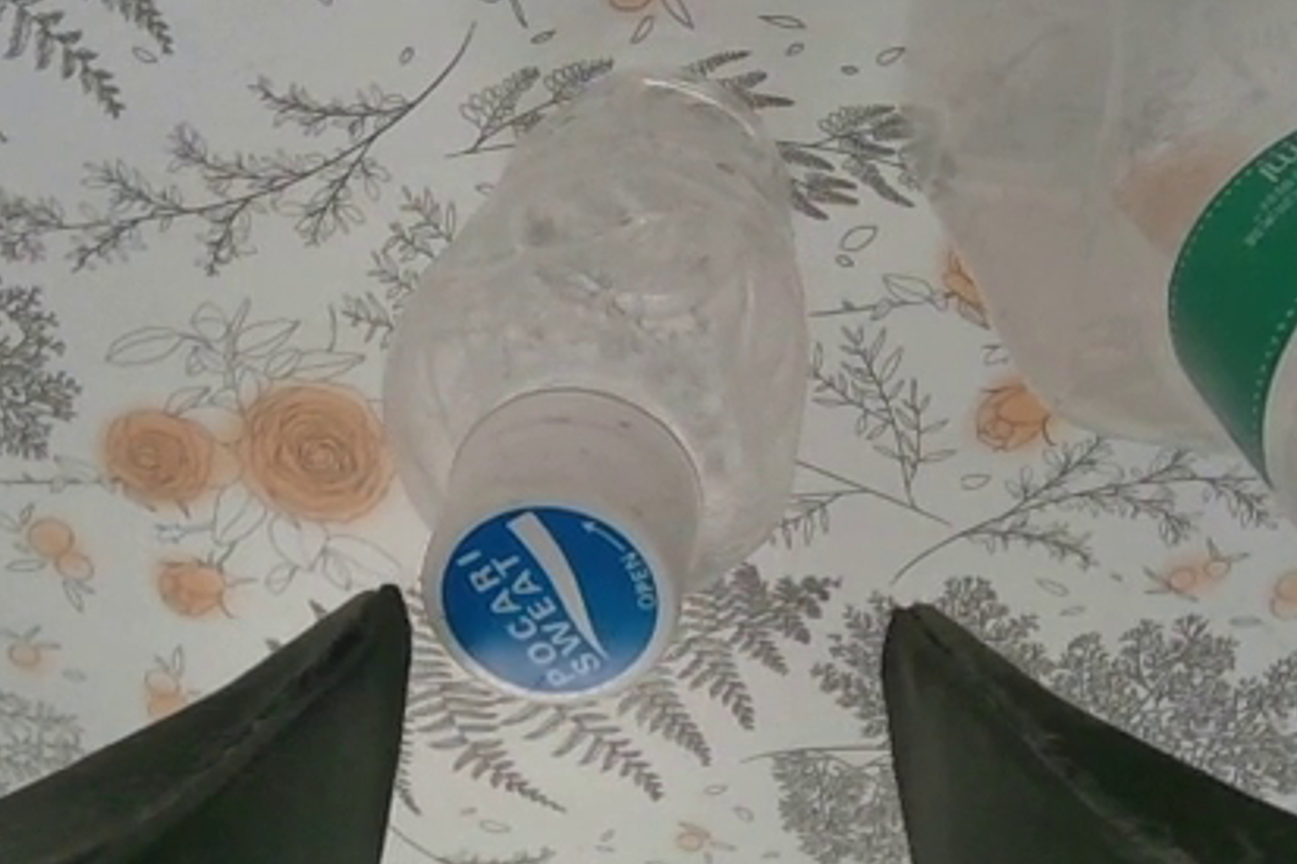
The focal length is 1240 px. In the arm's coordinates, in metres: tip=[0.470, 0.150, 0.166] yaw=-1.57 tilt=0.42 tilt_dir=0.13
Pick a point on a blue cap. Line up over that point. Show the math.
Blue cap: pixel (554, 598)
Where the gripper would land: (644, 622)
Offset right in the picture ≈ -0.009 m
Offset up in the picture ≈ 0.009 m
Picture right, in the arm's axes = (cos(yaw), sin(yaw)) = (cos(-1.57), sin(-1.57)) = (0.001, -1.000)
Picture up, in the arm's axes = (-sin(yaw), cos(yaw)) = (1.000, 0.001)
Move = offset right * picture right + offset up * picture up = -0.009 * (0.001, -1.000) + 0.009 * (1.000, 0.001) = (0.009, 0.009) m
Target = tip + move = (0.470, 0.150) + (0.009, 0.009) = (0.479, 0.159) m
Distance to move = sqrt(0.009^2 + 0.009^2) = 0.013 m
Lined up already (within 0.02 m)? 0.013 < 0.02, so yes
